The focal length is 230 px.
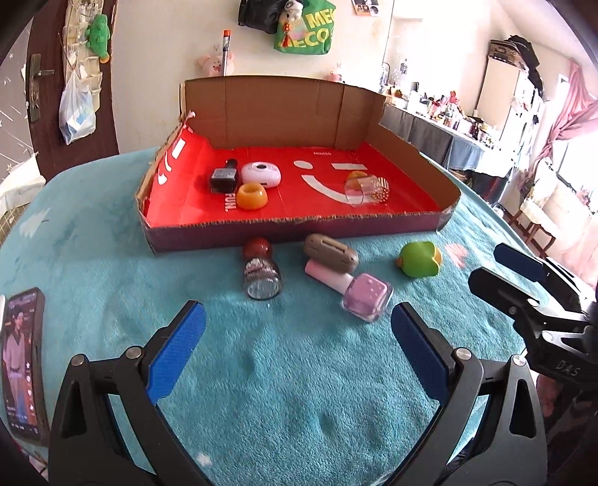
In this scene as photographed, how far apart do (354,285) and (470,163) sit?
5.077 feet

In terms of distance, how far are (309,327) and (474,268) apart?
0.238 m

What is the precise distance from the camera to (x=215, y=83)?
0.994 ft

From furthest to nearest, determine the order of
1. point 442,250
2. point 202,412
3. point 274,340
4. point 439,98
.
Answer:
1. point 439,98
2. point 442,250
3. point 274,340
4. point 202,412

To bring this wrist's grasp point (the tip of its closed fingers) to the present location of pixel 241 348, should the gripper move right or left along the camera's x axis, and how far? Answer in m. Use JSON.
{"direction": "left", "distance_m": 0.039}

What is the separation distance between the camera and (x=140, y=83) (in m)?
0.873

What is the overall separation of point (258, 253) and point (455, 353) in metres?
0.159

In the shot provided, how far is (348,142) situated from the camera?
0.437 metres

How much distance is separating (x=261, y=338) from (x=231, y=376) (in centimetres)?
3.6

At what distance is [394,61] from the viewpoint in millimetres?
1201

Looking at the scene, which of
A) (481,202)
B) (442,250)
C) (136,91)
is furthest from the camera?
(136,91)

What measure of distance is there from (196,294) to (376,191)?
244 mm

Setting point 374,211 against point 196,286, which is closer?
point 196,286

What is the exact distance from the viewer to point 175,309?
0.158 m

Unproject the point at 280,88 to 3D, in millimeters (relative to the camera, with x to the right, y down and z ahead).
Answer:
(-28, -259, 336)

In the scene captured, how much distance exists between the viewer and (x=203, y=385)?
4.76 inches

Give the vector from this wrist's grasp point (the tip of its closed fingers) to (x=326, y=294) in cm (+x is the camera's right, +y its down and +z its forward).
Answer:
(2.5, 1.3, 6.1)

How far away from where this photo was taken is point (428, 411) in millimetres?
115

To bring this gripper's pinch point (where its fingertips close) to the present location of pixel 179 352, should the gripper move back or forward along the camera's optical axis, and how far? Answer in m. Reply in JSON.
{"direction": "back", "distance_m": 0.053}

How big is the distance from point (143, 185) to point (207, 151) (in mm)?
204

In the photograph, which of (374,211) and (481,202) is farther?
(481,202)

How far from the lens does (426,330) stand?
7.9 centimetres

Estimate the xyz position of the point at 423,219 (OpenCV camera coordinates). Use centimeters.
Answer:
(14.9, -2.3, 24.3)

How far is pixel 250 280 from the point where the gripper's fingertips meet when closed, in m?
0.049

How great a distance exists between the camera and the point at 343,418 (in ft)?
0.378

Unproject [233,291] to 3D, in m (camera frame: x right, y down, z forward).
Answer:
(-0.052, 0.043, 0.182)

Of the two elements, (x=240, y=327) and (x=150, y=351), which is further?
(x=240, y=327)
